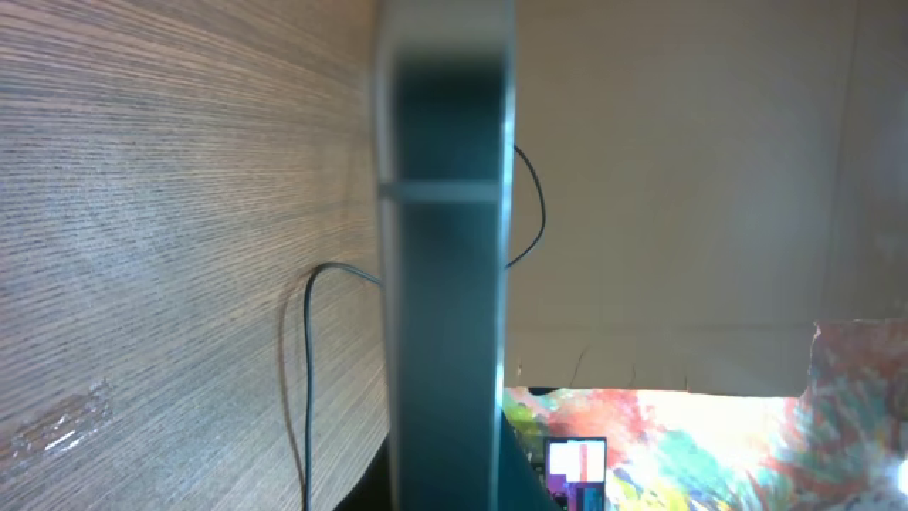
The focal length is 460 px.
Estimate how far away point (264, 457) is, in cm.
26.9
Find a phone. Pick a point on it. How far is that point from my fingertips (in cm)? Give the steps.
Where the fingertips would meet: at (450, 420), depth ≈ 9.5 cm
Phone: at (575, 454), depth ≈ 230.2 cm
Ahead = object depth - fingertip depth = 230.2 - 9.5 = 220.7 cm
Right of the fingertips ≈ 60.4 cm
Down from the fingertips ≈ 96.0 cm
Straight-line distance = √(ahead² + right² + down²) = √(220.7² + 60.4² + 96.0²) = 248.1 cm
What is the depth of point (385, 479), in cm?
6.4
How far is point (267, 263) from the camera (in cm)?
27.2
